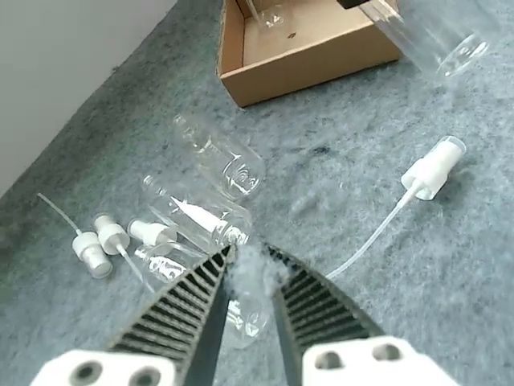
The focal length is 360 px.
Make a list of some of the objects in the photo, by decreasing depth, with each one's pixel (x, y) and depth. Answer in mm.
- white spray pump: [87, 246], 313 mm
- white spray pump: [113, 239], 309 mm
- brown cardboard box: [327, 41], 285 mm
- white spray pump: [423, 180], 222 mm

